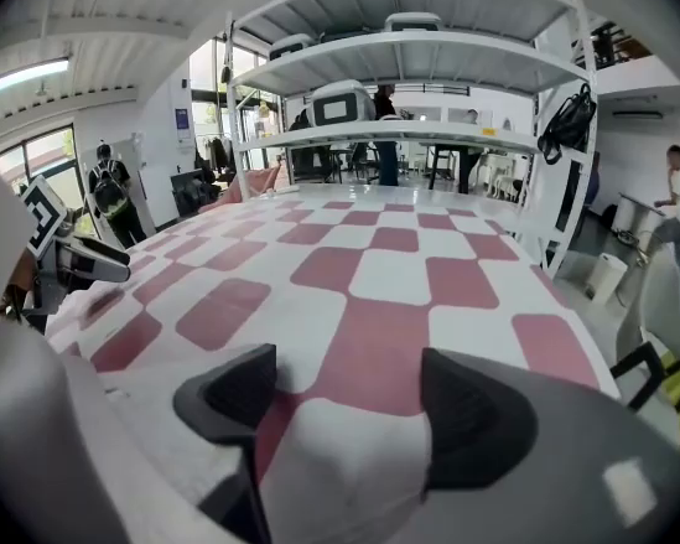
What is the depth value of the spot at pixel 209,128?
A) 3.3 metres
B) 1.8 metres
A
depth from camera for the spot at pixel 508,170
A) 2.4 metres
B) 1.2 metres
A
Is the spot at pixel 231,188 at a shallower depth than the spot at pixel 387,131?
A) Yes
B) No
B
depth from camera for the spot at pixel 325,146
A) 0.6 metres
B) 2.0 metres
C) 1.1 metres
B
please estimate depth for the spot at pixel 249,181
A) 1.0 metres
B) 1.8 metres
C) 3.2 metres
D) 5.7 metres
B
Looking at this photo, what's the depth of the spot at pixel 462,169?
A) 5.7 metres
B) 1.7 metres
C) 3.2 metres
B
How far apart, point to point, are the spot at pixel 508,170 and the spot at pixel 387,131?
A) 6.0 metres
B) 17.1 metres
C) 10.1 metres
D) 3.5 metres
D
